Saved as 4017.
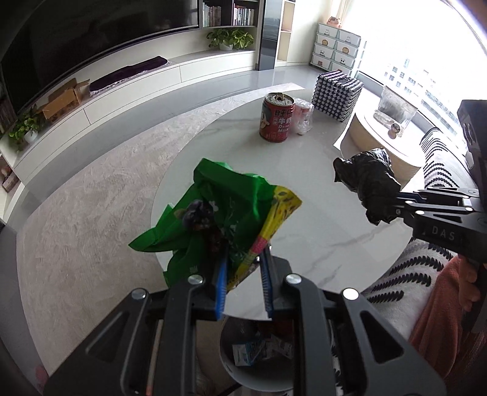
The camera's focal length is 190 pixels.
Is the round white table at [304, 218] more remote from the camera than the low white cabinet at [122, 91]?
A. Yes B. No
B. No
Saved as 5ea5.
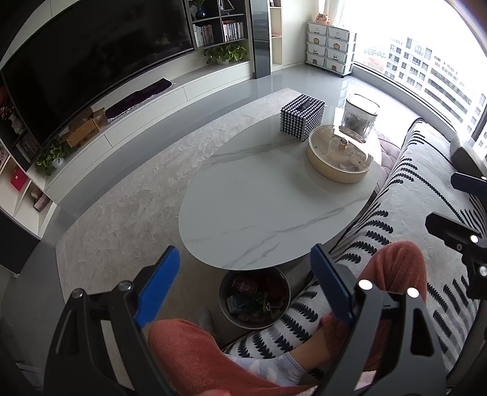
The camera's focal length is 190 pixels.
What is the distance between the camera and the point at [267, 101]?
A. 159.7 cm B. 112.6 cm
A. 159.7 cm
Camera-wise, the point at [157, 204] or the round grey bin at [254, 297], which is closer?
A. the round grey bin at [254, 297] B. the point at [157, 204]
A. the round grey bin at [254, 297]
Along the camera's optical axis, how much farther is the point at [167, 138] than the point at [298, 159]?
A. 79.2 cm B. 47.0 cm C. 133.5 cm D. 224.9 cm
A. 79.2 cm
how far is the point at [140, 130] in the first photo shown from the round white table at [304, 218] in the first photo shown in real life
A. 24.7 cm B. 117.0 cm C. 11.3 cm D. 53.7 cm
B. 117.0 cm
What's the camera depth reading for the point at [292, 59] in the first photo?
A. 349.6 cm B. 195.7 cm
B. 195.7 cm
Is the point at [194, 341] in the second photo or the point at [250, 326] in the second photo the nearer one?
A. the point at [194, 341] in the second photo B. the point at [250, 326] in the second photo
A. the point at [194, 341] in the second photo
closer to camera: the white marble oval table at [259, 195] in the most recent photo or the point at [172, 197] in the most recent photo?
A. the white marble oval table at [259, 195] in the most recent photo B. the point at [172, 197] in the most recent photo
A. the white marble oval table at [259, 195] in the most recent photo
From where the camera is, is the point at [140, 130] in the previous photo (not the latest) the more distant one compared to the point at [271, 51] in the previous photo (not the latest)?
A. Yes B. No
B. No
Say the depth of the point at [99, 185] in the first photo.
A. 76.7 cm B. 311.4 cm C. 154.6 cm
A. 76.7 cm
